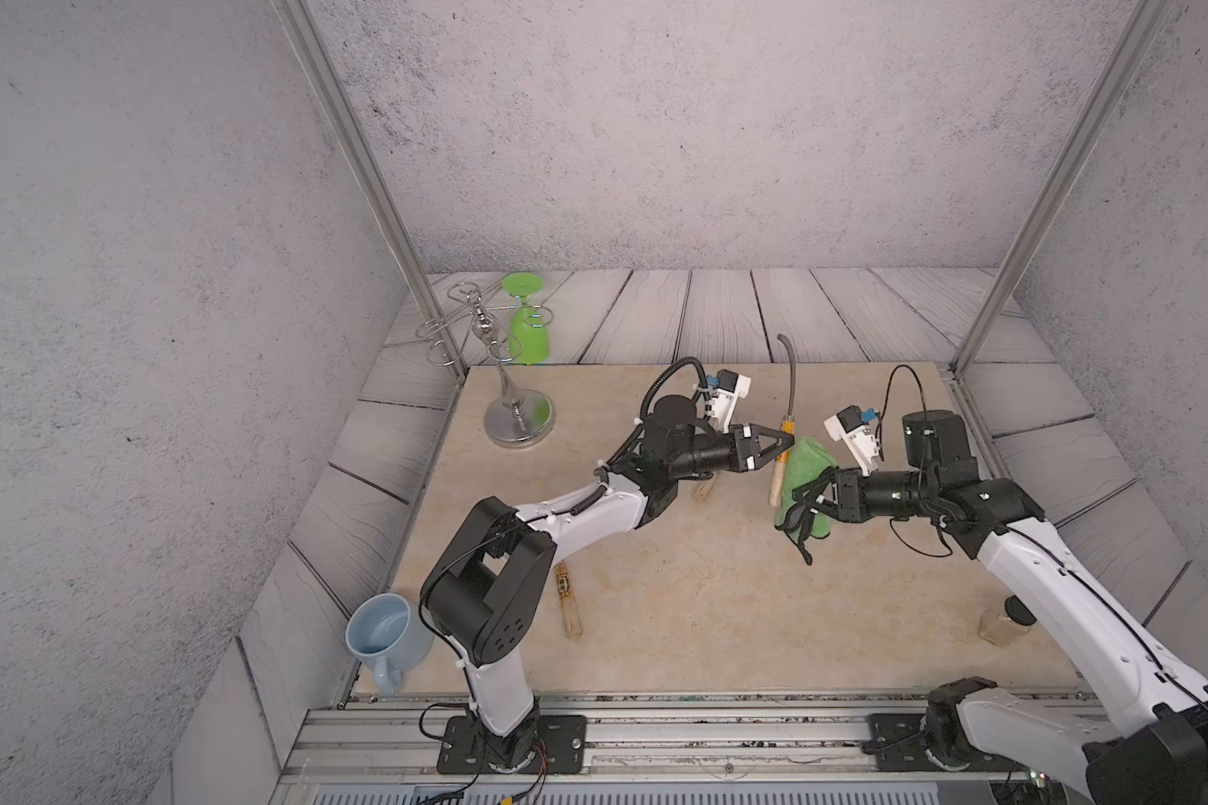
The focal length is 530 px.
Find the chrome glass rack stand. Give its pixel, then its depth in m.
(523, 420), 1.135 m
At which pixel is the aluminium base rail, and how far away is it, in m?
(809, 737), 0.762 m
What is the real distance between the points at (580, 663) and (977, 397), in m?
1.03
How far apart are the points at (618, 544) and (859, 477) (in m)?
0.47
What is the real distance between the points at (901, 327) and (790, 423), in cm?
57.6
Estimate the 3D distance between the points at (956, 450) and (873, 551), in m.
0.41
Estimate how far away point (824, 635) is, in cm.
84.9
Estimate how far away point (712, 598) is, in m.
0.89
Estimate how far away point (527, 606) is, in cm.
49.4
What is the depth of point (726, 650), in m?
0.83
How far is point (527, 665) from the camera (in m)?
0.82
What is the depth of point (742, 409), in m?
0.75
